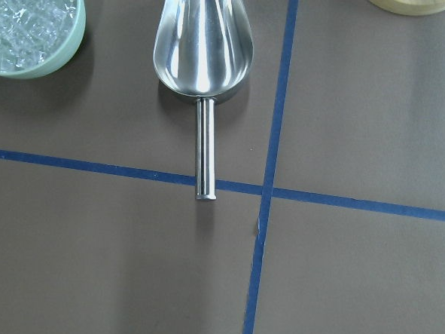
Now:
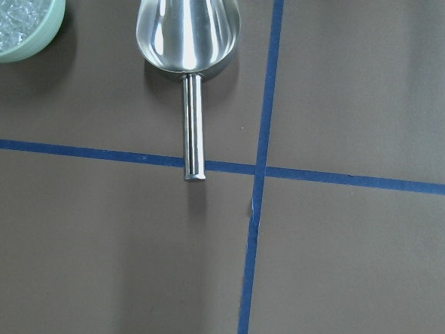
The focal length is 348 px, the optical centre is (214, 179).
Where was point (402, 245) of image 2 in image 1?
[402, 268]
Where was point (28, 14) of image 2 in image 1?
[50, 34]
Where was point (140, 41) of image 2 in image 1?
[156, 63]
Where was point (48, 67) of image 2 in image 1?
[65, 84]
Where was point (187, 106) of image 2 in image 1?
[200, 129]
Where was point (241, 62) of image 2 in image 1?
[252, 87]
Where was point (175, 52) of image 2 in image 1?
[189, 75]
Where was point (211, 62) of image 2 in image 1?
[223, 87]
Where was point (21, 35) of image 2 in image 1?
[42, 53]
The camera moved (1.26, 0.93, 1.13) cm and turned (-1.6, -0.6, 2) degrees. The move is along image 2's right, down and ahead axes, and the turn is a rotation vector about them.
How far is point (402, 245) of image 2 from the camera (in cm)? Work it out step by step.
Same point in image 1: (402, 268)
Lens distortion: small
Corrected for the turn = (402, 268) rotated by (1.6, 0.6, -2) degrees = (408, 252)
Shift in y = 252 - 245 = 7 px, too small to triangulate
Estimated depth ≈ 33.4 cm
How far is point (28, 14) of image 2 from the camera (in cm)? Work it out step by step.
Same point in image 1: (50, 34)
Lens distortion: small
Corrected for the turn = (50, 34) rotated by (1.6, 0.6, -2) degrees = (47, 29)
Shift in x = 47 - 28 = 19 px
Pixels from centre = 47 - 214 = -167 px
Depth = (focal length × move right - pixels from centre × move ahead) / shift = (348 × 1.26 - (-167) × 1.13) / 19 = (438.48 - (-188.71)) / 19 = 627.19 / 19 = 33.0 cm
